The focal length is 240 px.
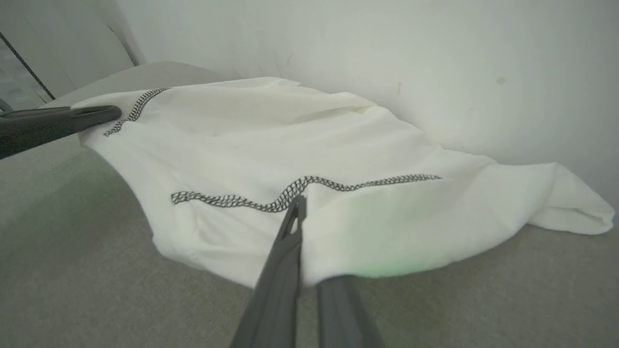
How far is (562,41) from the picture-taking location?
0.237 meters

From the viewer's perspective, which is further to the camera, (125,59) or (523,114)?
(125,59)

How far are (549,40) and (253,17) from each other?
0.467 m

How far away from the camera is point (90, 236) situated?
0.213 meters

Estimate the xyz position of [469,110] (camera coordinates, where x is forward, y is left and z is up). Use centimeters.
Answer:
(33.8, -22.9, 11.5)

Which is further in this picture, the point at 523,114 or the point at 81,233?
the point at 523,114

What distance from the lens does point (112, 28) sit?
0.863 m

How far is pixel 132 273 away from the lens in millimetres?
181

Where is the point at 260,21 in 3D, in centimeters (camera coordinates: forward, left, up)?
(46.0, 9.6, 33.0)

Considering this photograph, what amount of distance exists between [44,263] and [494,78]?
0.523 m

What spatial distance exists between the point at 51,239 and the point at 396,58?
1.547ft

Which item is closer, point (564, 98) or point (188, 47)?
point (564, 98)

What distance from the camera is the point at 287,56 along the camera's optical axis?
47.3 centimetres

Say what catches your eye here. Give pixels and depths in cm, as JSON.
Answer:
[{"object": "pale wall", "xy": [387, 43], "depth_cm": 34.9}]

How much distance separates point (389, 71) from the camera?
374 mm

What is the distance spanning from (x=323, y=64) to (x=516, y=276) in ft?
1.376

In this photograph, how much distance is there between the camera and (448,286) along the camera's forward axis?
0.153m

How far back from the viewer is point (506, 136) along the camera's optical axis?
12.92 inches
